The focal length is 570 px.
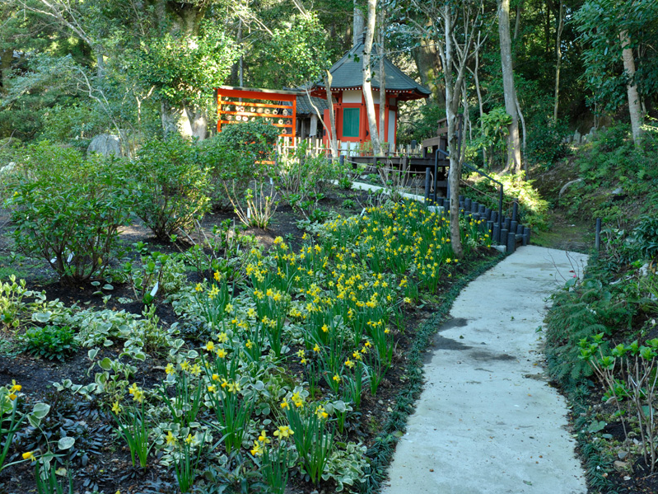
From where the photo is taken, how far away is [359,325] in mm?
4356

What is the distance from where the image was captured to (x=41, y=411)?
8.61 ft

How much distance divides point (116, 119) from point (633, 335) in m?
16.9

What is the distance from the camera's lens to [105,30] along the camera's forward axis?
60.3 ft

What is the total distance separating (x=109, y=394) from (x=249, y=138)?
23.0 ft

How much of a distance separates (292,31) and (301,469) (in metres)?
16.0

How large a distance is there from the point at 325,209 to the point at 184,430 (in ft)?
22.4

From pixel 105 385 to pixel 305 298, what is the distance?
2.40 m

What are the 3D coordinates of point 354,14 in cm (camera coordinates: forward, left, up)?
(2164, -97, 882)

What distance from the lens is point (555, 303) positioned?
5.99m

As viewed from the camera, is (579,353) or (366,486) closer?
(366,486)

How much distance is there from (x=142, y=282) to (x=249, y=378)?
1.84 m

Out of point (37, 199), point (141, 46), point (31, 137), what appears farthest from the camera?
point (31, 137)

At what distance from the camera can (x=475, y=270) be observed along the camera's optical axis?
793 centimetres

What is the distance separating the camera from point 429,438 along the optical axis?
3.47 metres

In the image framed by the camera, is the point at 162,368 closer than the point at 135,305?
Yes

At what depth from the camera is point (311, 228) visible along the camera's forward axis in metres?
7.89

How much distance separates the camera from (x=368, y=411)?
12.2 feet

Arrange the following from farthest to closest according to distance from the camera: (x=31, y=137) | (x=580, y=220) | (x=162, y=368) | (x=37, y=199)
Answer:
1. (x=31, y=137)
2. (x=580, y=220)
3. (x=37, y=199)
4. (x=162, y=368)

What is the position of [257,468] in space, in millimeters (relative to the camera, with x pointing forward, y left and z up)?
(2769, 346, -1073)

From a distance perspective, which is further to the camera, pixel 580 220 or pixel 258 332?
pixel 580 220

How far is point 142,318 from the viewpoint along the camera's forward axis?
4.34 m

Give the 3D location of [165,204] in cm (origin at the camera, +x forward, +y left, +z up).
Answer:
(644, 183, 48)
